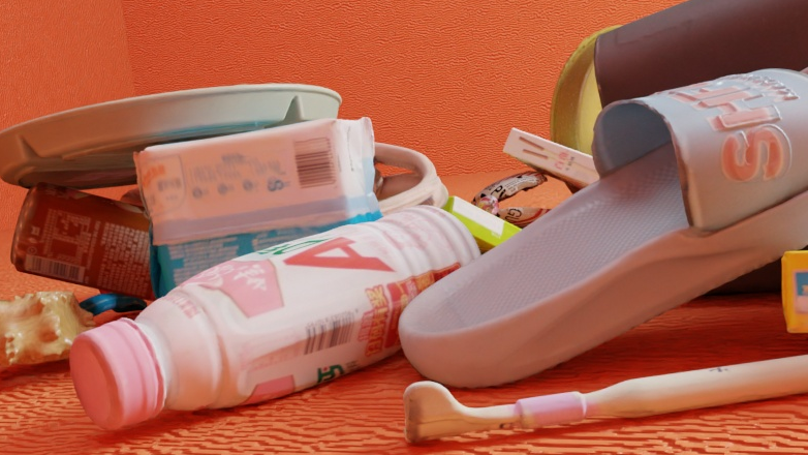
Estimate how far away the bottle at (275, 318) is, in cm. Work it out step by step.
Opposite edges: (73, 388), (479, 253)
Actual size ≈ 19.3 cm
Size in pixels = √((479 - 73)² + (388 - 253)²) = 428 px
Focal length ≈ 950 px
Depth = focal length × actual size / size in pixels = 950 × 19.3 / 428 = 42.8 cm
